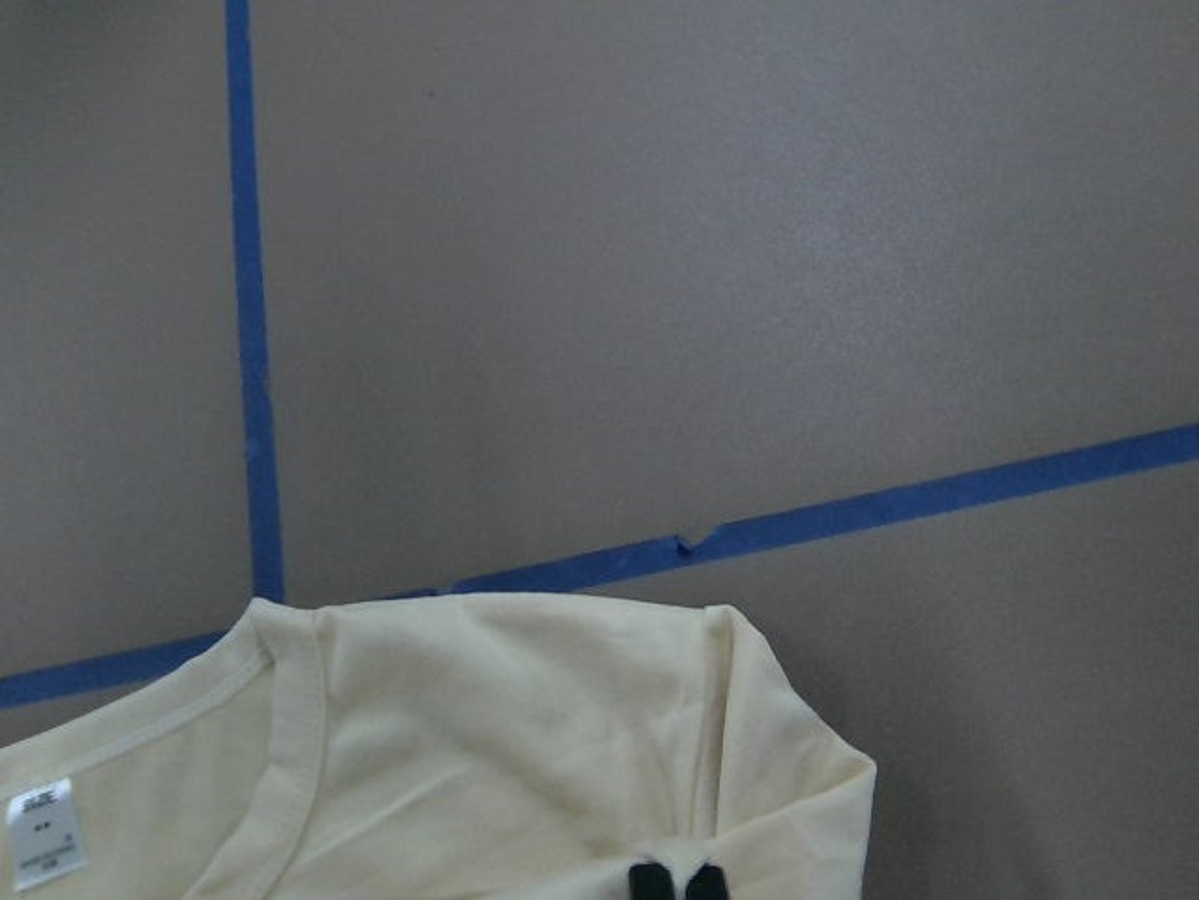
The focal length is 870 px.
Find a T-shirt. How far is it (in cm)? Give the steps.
Location: (463, 745)
Opposite edges: (14, 746), (847, 746)
Apparent size = 847 − 14 = 833 px
Actual size ≈ 24.6 cm
Distance = focal length × actual size ÷ apparent size = 870 × 24.6 ÷ 833 = 25.7 cm
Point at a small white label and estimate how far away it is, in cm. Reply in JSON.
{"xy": [44, 824], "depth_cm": 25.2}
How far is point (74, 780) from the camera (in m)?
0.26
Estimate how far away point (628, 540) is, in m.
0.26
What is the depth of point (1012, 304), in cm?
26.3
